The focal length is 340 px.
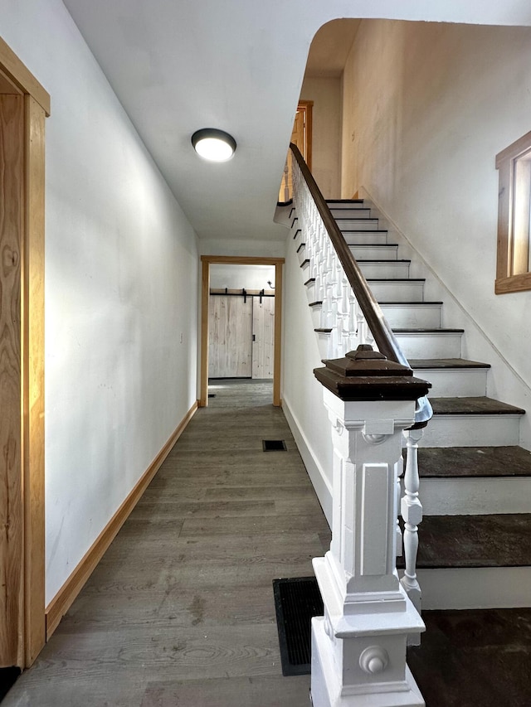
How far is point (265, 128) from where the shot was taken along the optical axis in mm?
2012

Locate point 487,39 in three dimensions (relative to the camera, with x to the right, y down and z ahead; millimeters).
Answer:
(1302, -1844, 1976)

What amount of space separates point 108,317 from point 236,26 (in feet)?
4.53

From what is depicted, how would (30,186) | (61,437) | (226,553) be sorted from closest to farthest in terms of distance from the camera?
(30,186) → (61,437) → (226,553)

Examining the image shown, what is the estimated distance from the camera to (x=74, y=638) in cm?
123

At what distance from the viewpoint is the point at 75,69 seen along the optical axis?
53.6 inches

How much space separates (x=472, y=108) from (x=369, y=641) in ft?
9.19

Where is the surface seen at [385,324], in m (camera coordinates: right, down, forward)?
(0.42, -0.10, 1.19)

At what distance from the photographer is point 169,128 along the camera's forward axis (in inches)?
79.3

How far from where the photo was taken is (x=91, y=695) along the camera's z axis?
1044 millimetres

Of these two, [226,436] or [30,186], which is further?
[226,436]

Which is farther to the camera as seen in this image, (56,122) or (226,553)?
(226,553)

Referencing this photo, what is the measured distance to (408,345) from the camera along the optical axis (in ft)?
7.29

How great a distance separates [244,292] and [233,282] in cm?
34

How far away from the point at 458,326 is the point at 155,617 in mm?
2329

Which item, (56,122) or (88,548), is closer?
(56,122)

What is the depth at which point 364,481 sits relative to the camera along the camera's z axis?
2.39 feet

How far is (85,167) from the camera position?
147 cm

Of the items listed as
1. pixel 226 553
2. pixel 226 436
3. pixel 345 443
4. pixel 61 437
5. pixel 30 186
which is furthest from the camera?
pixel 226 436

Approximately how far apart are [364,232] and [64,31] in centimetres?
270

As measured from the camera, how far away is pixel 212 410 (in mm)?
4500

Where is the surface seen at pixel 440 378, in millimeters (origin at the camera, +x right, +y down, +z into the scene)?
(1014, 144, 1947)

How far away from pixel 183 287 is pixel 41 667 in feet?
10.2
